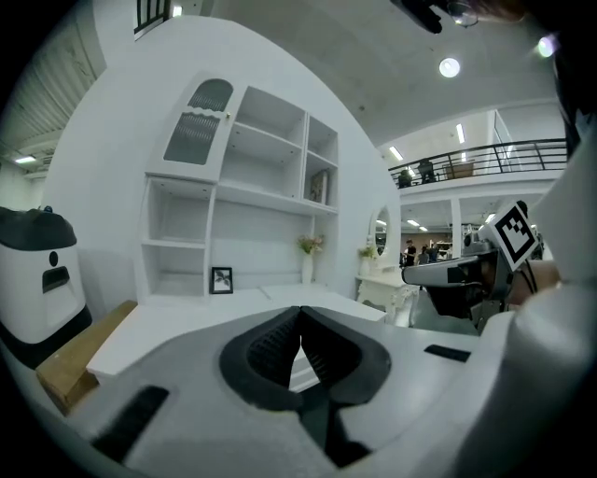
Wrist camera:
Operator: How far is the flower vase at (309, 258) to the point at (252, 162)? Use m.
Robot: around 0.734 m
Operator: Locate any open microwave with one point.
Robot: not in the image
